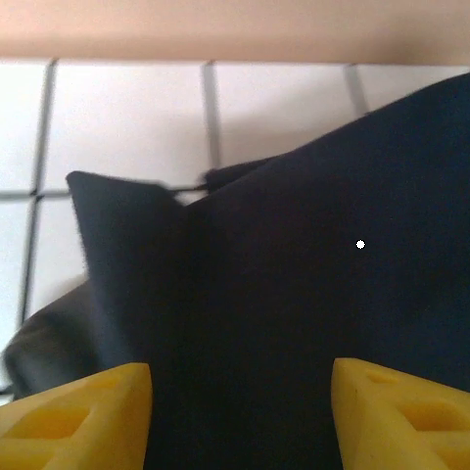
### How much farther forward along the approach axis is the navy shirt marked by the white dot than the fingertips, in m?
0.073 meters

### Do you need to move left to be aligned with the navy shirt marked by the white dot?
no

